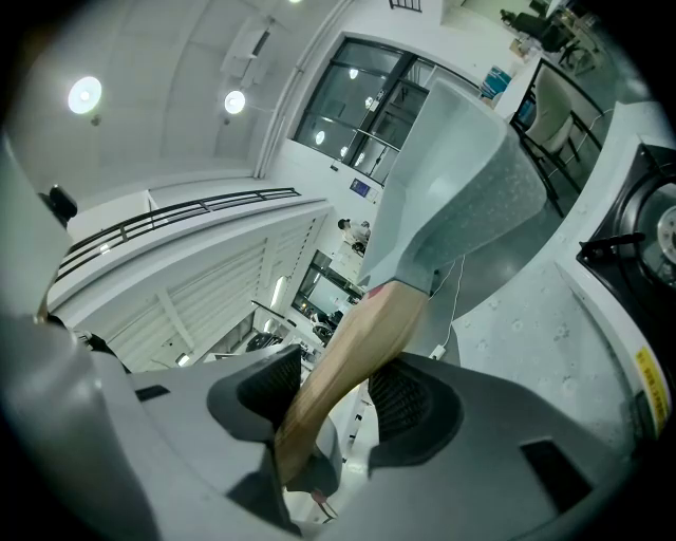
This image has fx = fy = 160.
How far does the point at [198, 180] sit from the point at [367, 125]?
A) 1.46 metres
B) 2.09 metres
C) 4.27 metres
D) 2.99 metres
C
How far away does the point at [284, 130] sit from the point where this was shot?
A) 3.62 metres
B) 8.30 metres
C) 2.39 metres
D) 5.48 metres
A
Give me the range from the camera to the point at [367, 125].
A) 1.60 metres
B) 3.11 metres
B
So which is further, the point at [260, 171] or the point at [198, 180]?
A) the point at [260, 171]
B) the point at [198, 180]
A
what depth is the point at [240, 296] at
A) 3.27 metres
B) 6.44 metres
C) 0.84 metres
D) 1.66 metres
A
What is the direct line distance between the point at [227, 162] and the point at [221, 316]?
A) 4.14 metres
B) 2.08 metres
A
